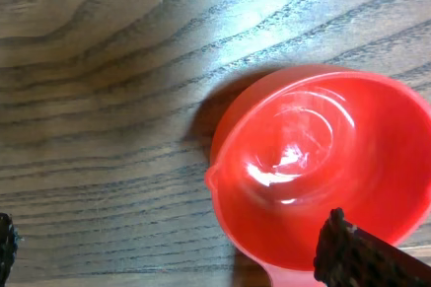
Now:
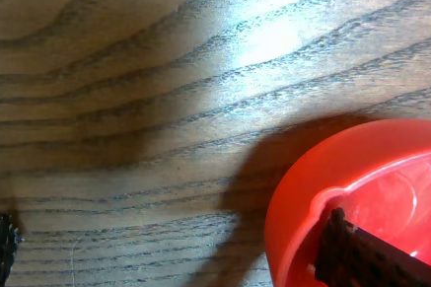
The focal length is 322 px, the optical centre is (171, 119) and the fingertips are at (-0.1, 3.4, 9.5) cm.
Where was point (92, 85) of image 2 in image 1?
[103, 65]
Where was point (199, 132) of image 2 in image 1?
[189, 95]
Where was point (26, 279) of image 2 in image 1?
[62, 228]
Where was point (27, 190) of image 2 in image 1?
[58, 153]
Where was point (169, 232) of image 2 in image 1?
[173, 179]
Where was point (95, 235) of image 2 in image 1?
[114, 186]
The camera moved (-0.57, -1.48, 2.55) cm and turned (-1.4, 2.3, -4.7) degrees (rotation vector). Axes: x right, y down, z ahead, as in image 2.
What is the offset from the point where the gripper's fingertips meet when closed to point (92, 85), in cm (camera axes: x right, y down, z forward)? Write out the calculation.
Match in image 1: (103, 65)
Lens distortion: small
Corrected for the turn = (103, 65) rotated by (1.4, -2.3, 4.7) degrees = (94, 50)
Disparity in y = 50 − 85 = -35 px
Pixels from centre = 50 − 119 = -69 px
Depth = (focal length × move down − pixels from centre × move ahead) / disparity = (322 × (-1.48) − (-69) × 2.55) / (-35) = (-476.56 − (-175.95)) / (-35) = -300.61 / (-35) = 8.6 cm
Right of the camera = (x − centre x) × depth / focal length = (92 − 171) × 8.6 / 322 = -2.1 cm
Down from the camera = (y − centre y) × depth / focal length = (85 − 119) × 8.6 / 322 = -0.9 cm
From the fingertips = (right, down, depth) − fingertips = (-2.1, -0.9, 8.6) − (-0.1, 3.4, 9.5) = (-2.0, -4.3, -0.9) cm
Would the fingertips close on that exact spot? no
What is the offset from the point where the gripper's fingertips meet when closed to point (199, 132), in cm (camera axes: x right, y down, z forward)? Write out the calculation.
Match in image 1: (189, 95)
Lens distortion: small
Corrected for the turn = (189, 95) rotated by (1.4, -2.3, 4.7) degrees = (178, 88)
Disparity in y = 88 − 132 = -44 px
Pixels from centre = 88 − 119 = -31 px
Depth = (focal length × move down − pixels from centre × move ahead) / disparity = (322 × (-1.48) − (-31) × 2.55) / (-44) = (-476.56 − (-79.05)) / (-44) = -397.51 / (-44) = 9.0 cm
Right of the camera = (x − centre x) × depth / focal length = (199 − 171) × 9.0 / 322 = 0.8 cm
Down from the camera = (y − centre y) × depth / focal length = (132 − 119) × 9.0 / 322 = 0.4 cm
From the fingertips = (right, down, depth) − fingertips = (0.8, 0.4, 9.0) − (-0.1, 3.4, 9.5) = (0.9, -3.0, -0.5) cm
Would the fingertips close on that exact spot? no
